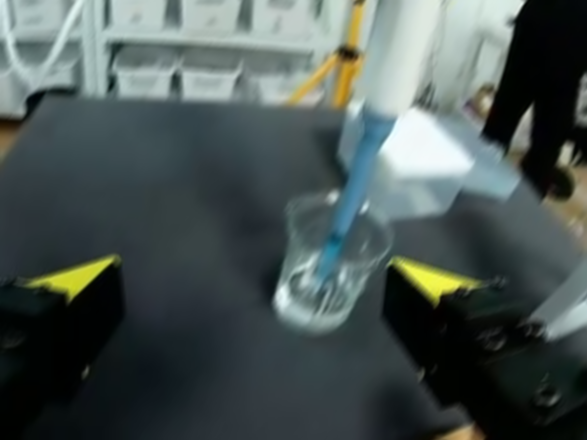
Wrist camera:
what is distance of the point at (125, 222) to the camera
0.30 metres
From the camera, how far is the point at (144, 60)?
1.61 metres
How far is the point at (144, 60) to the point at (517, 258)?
1.80 metres
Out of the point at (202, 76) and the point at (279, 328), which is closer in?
The point at (279, 328)
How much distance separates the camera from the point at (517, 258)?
0.35 metres
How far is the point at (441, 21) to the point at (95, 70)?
2.13 metres
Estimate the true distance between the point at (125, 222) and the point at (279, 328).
0.16 metres
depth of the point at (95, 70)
1.42 metres
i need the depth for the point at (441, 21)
2.08 metres
